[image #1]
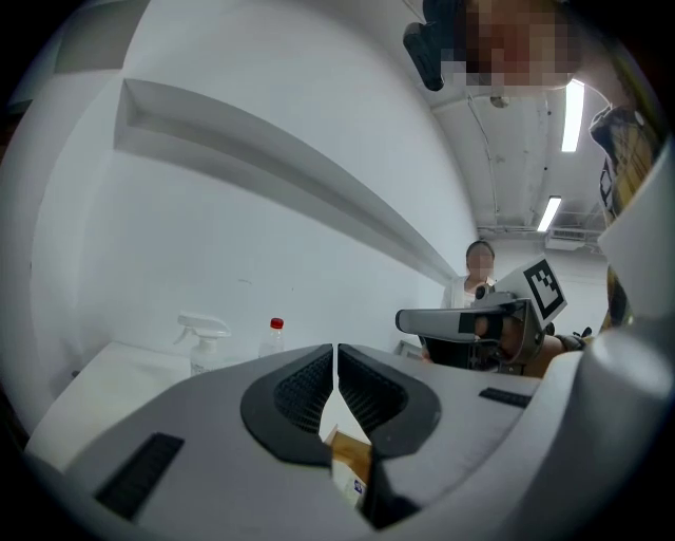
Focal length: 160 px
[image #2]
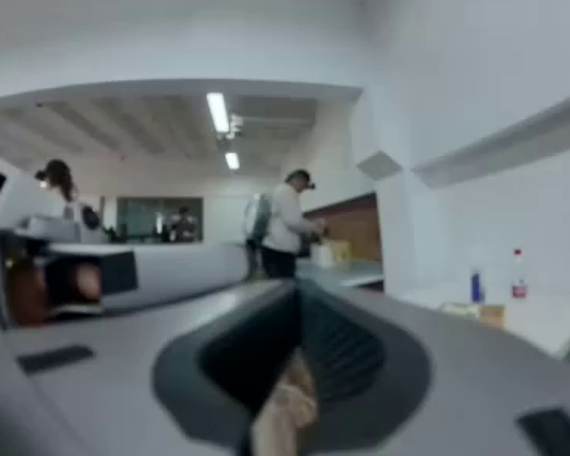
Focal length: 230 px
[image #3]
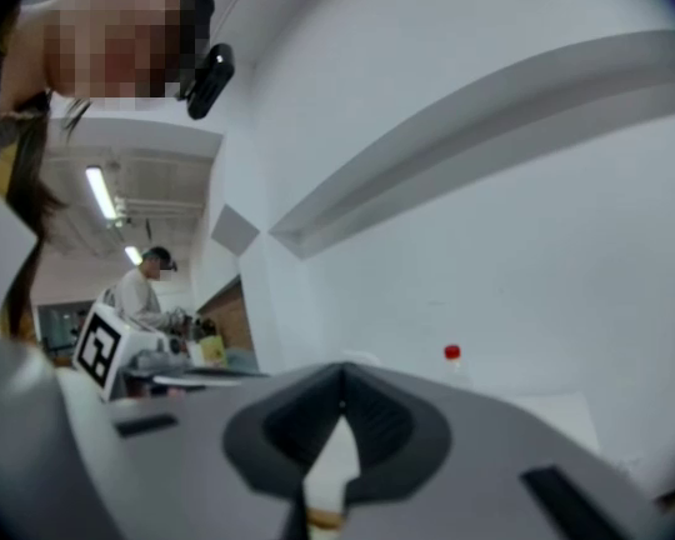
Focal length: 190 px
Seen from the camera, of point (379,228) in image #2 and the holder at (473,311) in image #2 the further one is point (379,228) in image #2.
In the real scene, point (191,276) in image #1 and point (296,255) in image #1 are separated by 0.347 m, point to point.
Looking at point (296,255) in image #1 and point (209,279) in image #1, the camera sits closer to point (209,279) in image #1.
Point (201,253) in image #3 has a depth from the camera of 2.788 m.
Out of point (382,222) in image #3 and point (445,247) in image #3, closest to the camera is point (445,247) in image #3.
